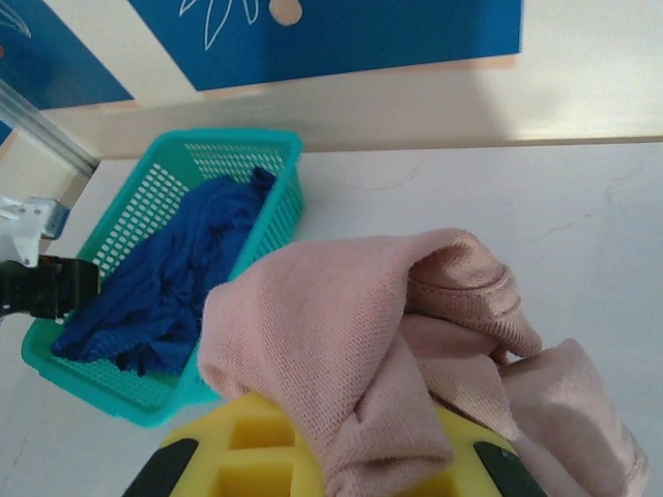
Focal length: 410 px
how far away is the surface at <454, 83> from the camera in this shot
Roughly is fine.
~45 centimeters
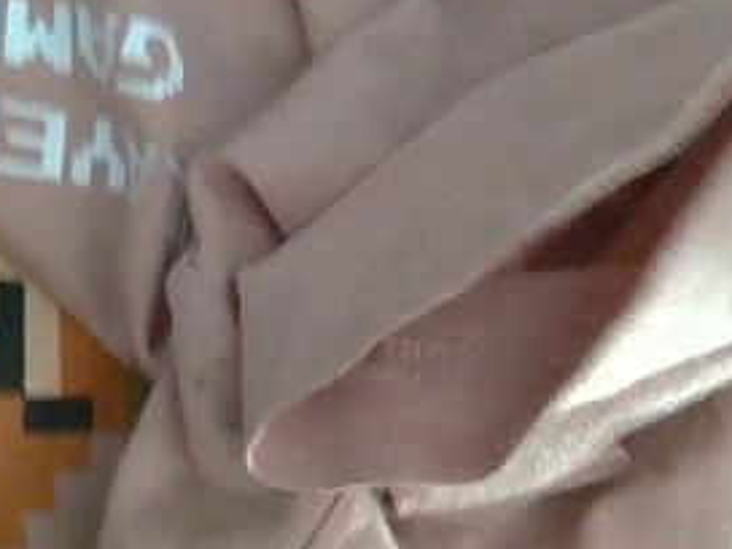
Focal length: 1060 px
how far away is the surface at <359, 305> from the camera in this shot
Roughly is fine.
~16 centimeters
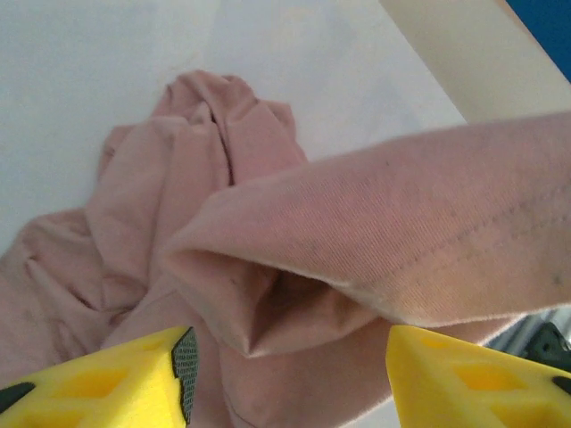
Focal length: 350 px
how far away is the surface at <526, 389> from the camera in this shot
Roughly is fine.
~6 centimeters
